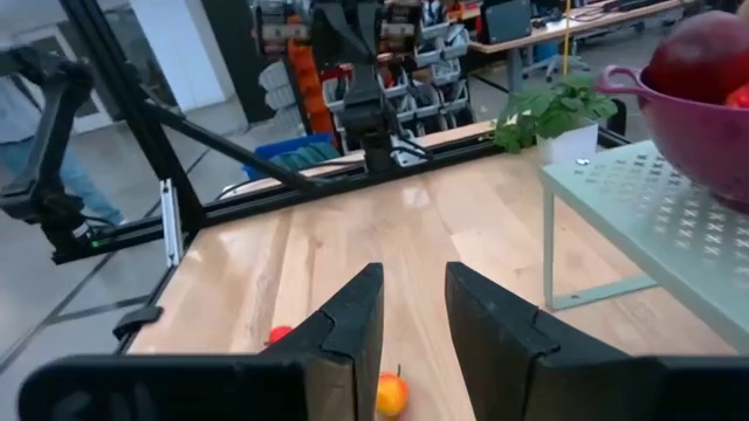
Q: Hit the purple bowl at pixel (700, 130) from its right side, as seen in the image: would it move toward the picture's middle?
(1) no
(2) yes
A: (2)
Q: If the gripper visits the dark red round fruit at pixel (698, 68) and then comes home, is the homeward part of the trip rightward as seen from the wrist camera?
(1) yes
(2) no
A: (2)
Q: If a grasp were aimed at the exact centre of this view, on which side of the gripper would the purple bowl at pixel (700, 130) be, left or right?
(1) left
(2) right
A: (2)
